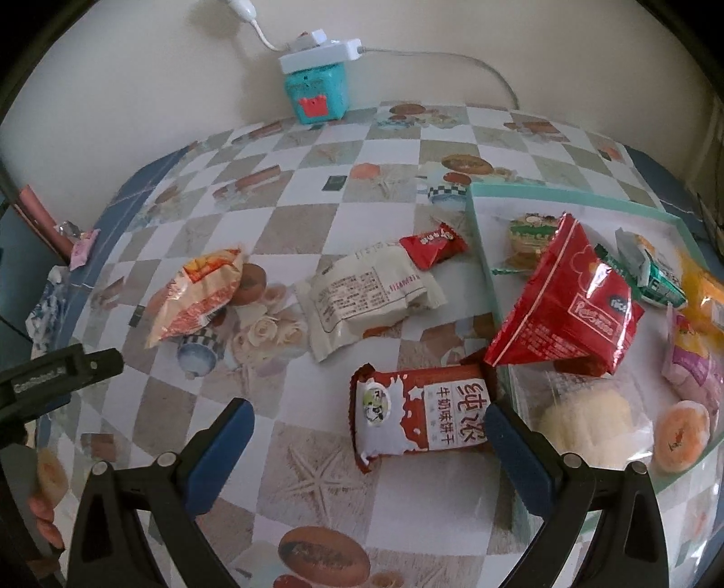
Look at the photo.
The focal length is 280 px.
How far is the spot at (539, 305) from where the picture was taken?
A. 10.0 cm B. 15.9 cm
A.
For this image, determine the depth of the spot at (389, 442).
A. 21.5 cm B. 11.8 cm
B.
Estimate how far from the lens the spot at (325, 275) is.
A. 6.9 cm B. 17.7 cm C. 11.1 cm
B.
